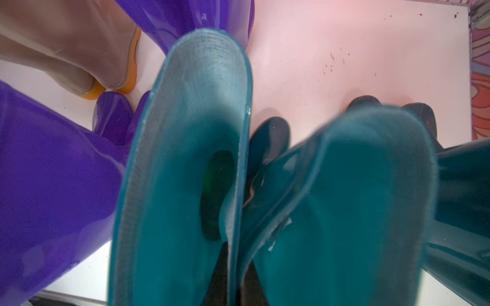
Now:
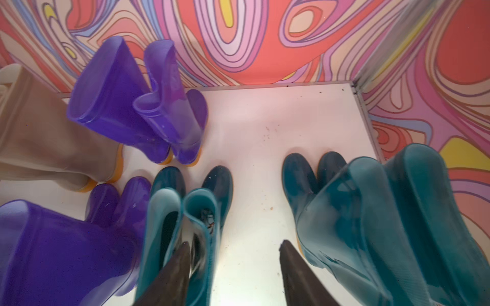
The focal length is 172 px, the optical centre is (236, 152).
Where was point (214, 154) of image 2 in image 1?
[255, 80]
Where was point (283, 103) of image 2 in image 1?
[362, 22]
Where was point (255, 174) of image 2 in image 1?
[306, 115]
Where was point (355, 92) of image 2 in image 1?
[469, 25]
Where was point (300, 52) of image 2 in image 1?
out of view
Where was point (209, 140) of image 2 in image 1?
[251, 59]
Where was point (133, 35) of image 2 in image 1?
out of view
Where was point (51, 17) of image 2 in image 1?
out of view
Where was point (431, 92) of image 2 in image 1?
out of view
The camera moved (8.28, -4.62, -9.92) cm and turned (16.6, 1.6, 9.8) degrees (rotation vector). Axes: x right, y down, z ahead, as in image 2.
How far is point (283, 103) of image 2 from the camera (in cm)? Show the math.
Match in image 1: (362, 22)
Lens distortion: small, but non-square pixels can throw off triangulation
Estimated depth ~ 58.1 cm
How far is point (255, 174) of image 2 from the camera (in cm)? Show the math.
Match in image 1: (306, 115)
Lens distortion: small
Corrected for the turn = (306, 115) rotated by (-16.6, -1.6, -9.8) degrees = (296, 155)
Disparity in x = 296 - 255 = 41 px
Pixels from centre = 296 - 236 = 60 px
Depth = (focal length * move right - pixels from centre * move ahead) / disparity = (172 * 8.28 - 60 * (-9.92)) / 41 = (1424.16 - (-595.2)) / 41 = 2019.36 / 41 = 49.3 cm
